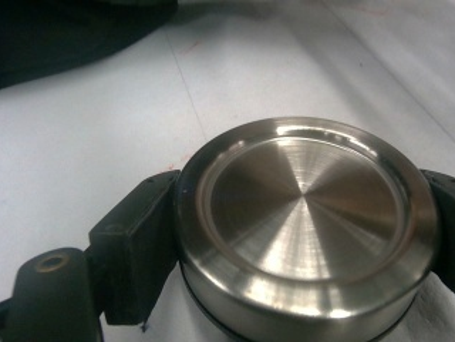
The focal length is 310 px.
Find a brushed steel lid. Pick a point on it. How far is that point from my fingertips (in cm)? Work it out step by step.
Where the fingertips would meet: at (294, 188), depth ~ 11.2 cm
Brushed steel lid: at (309, 238), depth ~ 7.1 cm
Forward = object depth - fingertip depth = 7.1 - 11.2 = -4.1 cm
Right of the fingertips ~ 0.0 cm
Down from the fingertips ~ 0.9 cm
Distance = sqrt(forward**2 + right**2 + down**2) = sqrt((-4.1)**2 + 0.0**2 + 0.9**2) = 4.2 cm
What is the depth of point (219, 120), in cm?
13.9
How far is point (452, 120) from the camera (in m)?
0.130
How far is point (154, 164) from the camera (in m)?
0.129
